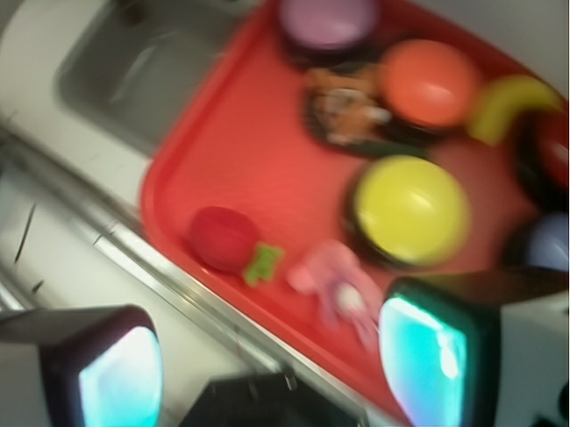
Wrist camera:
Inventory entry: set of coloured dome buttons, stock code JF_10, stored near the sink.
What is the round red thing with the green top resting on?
It is resting on a red tray.

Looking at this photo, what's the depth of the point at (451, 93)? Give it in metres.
0.203 m

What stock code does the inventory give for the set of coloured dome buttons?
The stock code for the dome buttons is JF_10.

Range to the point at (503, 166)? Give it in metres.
0.224 m

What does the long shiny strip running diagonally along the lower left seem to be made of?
It seems to be made of metal.

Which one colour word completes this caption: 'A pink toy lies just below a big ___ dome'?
Yellow

